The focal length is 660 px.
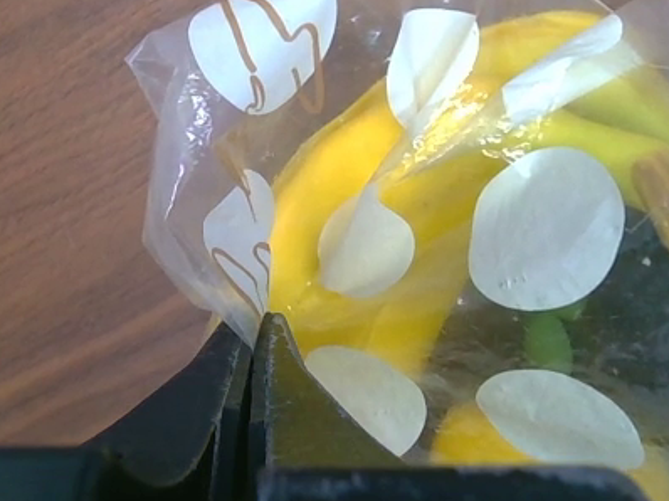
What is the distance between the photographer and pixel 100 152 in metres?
0.207

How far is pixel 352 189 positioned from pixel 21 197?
0.400 feet

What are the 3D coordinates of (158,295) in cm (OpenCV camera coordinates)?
(-5.9, 1.5, 21.7)

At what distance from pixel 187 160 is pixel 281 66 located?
0.037 m

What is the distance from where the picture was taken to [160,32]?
19.2 cm

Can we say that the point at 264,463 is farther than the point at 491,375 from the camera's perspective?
No

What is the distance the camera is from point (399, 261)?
0.507 feet

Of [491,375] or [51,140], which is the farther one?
[51,140]

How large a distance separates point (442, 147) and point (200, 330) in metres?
0.109

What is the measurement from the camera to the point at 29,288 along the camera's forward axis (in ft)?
0.722

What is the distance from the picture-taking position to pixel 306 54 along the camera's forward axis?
0.572ft

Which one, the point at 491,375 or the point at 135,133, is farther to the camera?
the point at 135,133

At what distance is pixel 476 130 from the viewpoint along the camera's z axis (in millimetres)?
154

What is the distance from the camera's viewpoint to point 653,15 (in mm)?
178

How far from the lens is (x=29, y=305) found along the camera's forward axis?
22.2cm

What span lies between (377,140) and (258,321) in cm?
5.4

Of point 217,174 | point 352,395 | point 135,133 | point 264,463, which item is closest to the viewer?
point 264,463

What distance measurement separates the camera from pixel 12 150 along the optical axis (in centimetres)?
20.9

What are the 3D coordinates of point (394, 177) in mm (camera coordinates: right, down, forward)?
(14, -17, 154)

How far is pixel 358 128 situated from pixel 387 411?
0.066 m

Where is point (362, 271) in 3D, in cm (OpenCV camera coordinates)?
(0.6, 0.5, 15.4)

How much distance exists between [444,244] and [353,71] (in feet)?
0.191

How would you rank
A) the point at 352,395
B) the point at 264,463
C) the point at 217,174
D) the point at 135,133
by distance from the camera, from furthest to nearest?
the point at 135,133
the point at 217,174
the point at 352,395
the point at 264,463
